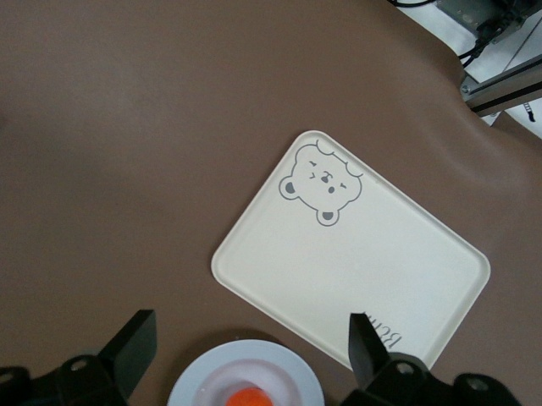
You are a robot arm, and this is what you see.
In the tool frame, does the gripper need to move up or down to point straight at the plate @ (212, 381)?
down

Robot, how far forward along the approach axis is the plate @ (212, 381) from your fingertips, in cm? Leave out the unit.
28.0

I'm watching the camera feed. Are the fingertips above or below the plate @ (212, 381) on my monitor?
above

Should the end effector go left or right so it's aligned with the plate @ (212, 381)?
left

